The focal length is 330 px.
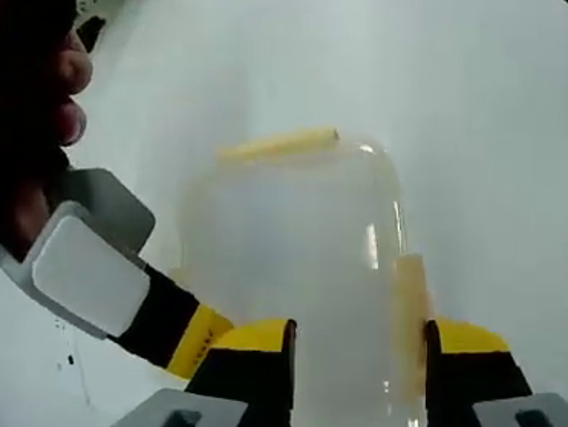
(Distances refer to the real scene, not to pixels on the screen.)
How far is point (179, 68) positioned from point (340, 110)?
0.180 m

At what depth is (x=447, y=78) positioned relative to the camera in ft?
0.665

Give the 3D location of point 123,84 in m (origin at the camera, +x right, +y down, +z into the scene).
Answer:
(-0.196, -0.138, 0.325)

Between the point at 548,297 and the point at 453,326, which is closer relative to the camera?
the point at 453,326

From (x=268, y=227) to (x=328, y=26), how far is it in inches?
7.04

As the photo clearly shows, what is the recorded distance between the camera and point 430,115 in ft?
0.663

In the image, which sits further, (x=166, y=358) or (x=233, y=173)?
(x=233, y=173)

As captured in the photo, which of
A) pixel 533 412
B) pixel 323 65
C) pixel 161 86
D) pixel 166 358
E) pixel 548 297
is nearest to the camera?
pixel 533 412

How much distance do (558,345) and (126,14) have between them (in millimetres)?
615

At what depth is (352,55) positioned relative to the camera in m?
0.233

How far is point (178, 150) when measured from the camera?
26.8 centimetres

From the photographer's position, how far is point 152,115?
292mm

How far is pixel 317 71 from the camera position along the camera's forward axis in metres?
0.240

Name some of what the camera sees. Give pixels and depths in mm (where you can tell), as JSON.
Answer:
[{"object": "white table", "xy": [489, 98], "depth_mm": 189}, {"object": "clear plastic food container", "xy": [302, 299]}]

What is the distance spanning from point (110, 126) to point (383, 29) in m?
0.294

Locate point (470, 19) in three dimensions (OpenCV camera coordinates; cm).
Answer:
(15.3, -16.6, 20.5)

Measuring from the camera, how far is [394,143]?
0.207 metres

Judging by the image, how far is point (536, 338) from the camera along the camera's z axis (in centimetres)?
14.9
